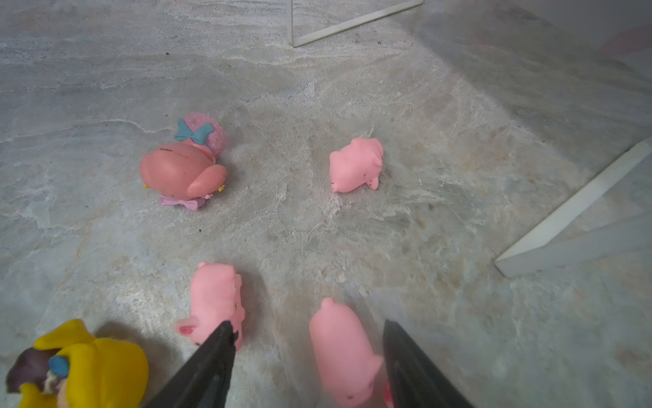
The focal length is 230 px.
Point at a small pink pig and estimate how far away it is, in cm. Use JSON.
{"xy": [349, 364], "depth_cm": 11.4}
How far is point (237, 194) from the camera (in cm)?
17.9
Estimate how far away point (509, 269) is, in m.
0.16
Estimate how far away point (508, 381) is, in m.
0.13
